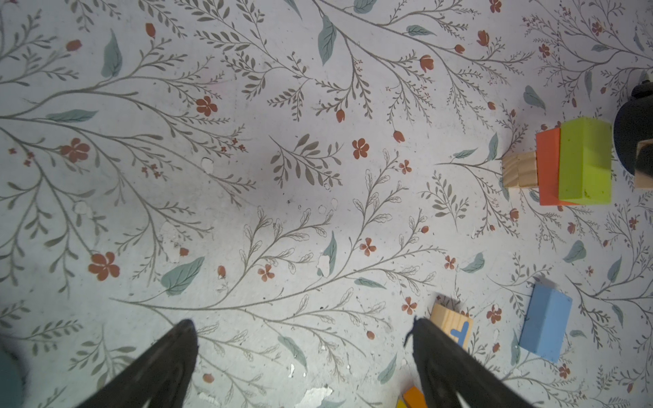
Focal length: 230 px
far object the spot at pixel <395, 325> vs the spot at pixel <93, 278>: The spot at pixel <395, 325>.
camera range to the spot at pixel <474, 314>: 21.7 centimetres.
depth to the spot at pixel <39, 309>: 14.9 centimetres.
range to the spot at pixel <119, 129>: 16.4 centimetres.
estimated depth of the spot at pixel <386, 22>: 21.2 centimetres.
range to the spot at pixel <148, 150>: 16.7 centimetres.
